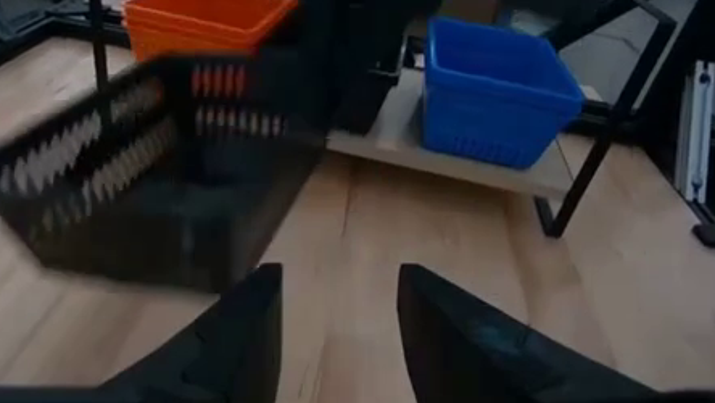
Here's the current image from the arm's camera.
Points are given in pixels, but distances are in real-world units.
the spot at (709, 237) / the spot at (395, 240) distance: 29.9 centimetres.
the spot at (461, 166) z-depth: 43.6 centimetres.
deeper object, the shelf at (448, 166) vs the spot at (119, 29): The spot at (119, 29).
range to the spot at (709, 237): 49.9 centimetres.
3D distance between the shelf at (448, 166) and the spot at (119, 29): 43.8 centimetres.
3D distance between the spot at (503, 94) and the spot at (347, 276): 17.7 centimetres.
distance from camera to the spot at (347, 276): 36.4 centimetres.
